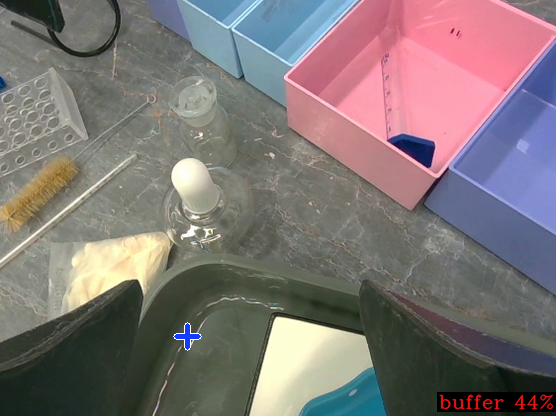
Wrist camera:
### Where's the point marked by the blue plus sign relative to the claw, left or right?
left

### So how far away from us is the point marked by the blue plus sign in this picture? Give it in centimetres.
33.2

